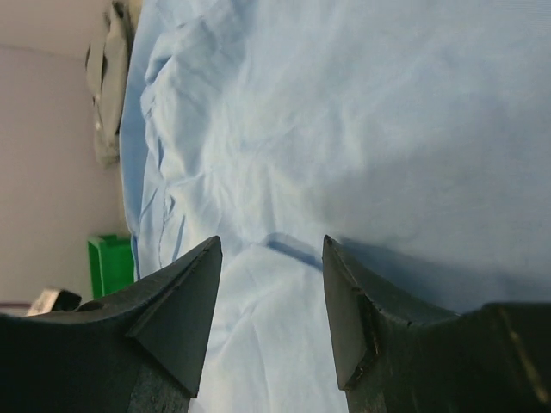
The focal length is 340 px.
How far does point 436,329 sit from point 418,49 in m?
0.106

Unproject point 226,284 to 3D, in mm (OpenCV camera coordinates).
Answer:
(-44, 64, 270)

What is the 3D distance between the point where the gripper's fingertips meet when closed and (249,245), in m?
0.088

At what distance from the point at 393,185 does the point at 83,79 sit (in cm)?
77.8

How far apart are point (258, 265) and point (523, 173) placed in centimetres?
16.3

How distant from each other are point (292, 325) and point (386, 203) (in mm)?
101

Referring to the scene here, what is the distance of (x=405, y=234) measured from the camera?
129 mm

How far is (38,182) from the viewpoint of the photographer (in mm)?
660

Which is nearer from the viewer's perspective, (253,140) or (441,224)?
(441,224)

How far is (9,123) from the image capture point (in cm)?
63.6

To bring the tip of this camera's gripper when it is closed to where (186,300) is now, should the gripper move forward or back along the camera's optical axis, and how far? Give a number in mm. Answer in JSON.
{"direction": "back", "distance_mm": 52}

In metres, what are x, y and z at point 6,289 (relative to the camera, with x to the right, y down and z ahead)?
(-0.523, 0.161, 0.634)

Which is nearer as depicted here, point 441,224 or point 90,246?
point 441,224

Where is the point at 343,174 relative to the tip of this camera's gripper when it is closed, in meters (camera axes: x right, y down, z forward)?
(0.033, -0.032, 0.004)

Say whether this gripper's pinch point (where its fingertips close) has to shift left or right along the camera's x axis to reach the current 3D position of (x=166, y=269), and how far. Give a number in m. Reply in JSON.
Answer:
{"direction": "left", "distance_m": 0.031}

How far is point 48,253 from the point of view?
670 mm

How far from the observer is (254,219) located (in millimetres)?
226

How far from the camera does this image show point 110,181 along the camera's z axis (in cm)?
73.0

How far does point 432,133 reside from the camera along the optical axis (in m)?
0.116

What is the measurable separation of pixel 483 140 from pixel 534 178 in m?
0.018

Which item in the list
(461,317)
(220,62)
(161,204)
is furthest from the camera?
(161,204)

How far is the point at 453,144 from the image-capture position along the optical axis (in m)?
0.111

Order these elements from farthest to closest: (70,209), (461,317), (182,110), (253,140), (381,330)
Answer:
(70,209), (182,110), (253,140), (381,330), (461,317)

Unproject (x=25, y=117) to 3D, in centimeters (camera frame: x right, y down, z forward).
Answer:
(-49.9, -17.0, 64.9)

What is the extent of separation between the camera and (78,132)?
2.290 feet

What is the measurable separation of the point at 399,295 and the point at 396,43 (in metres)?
0.094

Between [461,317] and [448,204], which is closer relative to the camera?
[461,317]
